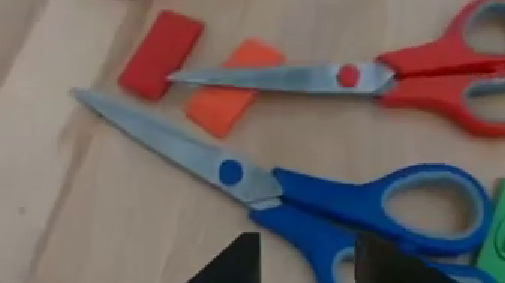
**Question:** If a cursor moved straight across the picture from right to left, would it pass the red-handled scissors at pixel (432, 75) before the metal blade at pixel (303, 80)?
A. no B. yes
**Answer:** B

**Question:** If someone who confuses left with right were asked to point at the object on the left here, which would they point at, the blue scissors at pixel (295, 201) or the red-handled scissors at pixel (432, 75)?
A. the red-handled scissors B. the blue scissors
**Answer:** A

